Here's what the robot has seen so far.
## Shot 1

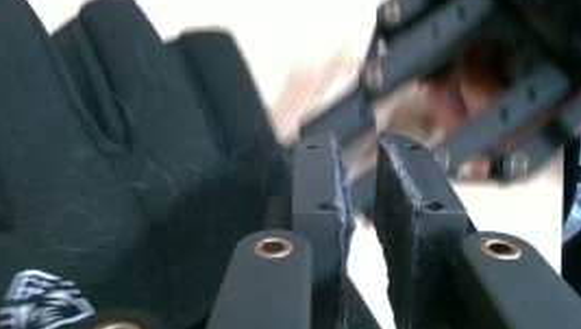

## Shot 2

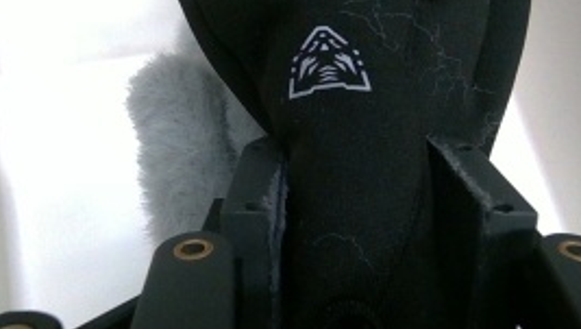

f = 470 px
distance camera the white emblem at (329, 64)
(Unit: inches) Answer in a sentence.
Relative to the camera, the white emblem at (329, 64) sits at a depth of 3.7 in.
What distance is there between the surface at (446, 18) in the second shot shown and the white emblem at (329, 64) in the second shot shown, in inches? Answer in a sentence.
As the crow flies, the surface at (446, 18) in the second shot shown to the white emblem at (329, 64) in the second shot shown is 1.3 in.
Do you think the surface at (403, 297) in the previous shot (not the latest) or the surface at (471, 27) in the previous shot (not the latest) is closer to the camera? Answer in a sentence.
In the comparison between the surface at (403, 297) in the previous shot (not the latest) and the surface at (471, 27) in the previous shot (not the latest), the closer to the camera is the surface at (403, 297) in the previous shot (not the latest).
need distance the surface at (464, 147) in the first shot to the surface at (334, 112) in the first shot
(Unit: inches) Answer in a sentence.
As the crow flies, the surface at (464, 147) in the first shot to the surface at (334, 112) in the first shot is 1.8 in.
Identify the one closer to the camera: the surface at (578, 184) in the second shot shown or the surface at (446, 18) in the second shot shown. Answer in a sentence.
Looking at the surface at (578, 184) in the second shot shown and the surface at (446, 18) in the second shot shown, the camera sits closer to the surface at (446, 18) in the second shot shown.
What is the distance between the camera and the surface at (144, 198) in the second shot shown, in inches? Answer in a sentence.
In camera coordinates, the surface at (144, 198) in the second shot shown has a depth of 7.2 in.
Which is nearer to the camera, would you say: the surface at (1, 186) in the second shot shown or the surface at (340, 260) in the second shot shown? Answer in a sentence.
Checking the surface at (1, 186) in the second shot shown against the surface at (340, 260) in the second shot shown, the one with less depth is the surface at (340, 260) in the second shot shown.
